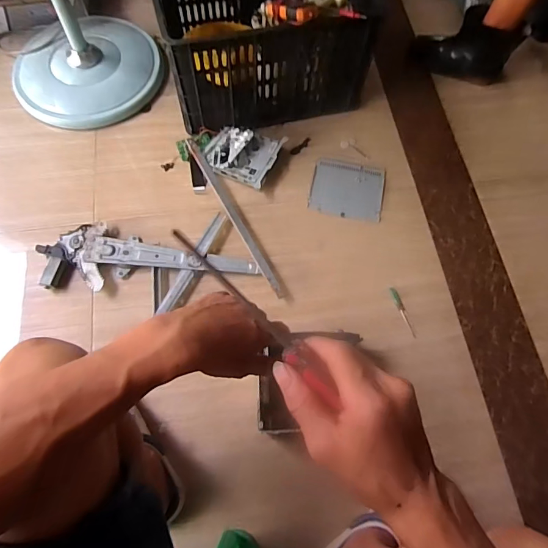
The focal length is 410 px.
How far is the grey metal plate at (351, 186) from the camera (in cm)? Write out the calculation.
Edge pixels: (310, 184), (383, 196)
Actual span across the view ≈ 18.3 cm
Span in the image = √((383 - 310)² + (196 - 184)²) = 74 px
Distance = focal length · actual span / span in the image = 410 · 18.3 / 74 = 101.4 cm
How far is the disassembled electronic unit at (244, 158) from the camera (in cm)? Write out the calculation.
Edge pixels: (210, 140), (274, 165)
Actual span across the view ≈ 17.1 cm
Span in the image = √((274 - 210)² + (165 - 140)²) = 69 px
Distance = focal length · actual span / span in the image = 410 · 17.1 / 69 = 101.6 cm
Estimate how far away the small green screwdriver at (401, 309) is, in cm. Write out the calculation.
Edge pixels: (392, 287), (413, 337)
Actual span across the view ≈ 11.9 cm
Span in the image = √((413 - 392)² + (337 - 287)²) = 54 px
Distance = focal length · actual span / span in the image = 410 · 11.9 / 54 = 90.4 cm
